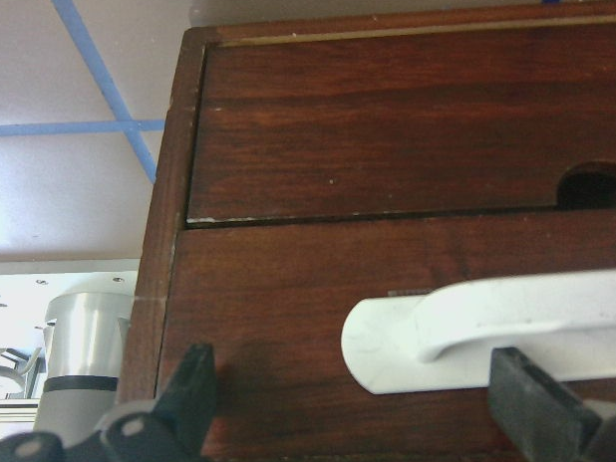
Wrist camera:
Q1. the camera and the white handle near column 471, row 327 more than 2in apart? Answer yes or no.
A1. yes

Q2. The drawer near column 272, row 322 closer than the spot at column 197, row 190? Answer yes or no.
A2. yes

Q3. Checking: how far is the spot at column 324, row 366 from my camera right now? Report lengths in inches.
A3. about 5.8in

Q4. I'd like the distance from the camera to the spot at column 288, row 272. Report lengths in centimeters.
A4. about 16.5cm

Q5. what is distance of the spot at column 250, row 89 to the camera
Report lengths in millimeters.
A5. about 211mm

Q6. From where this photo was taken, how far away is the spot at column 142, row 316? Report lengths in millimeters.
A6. about 160mm

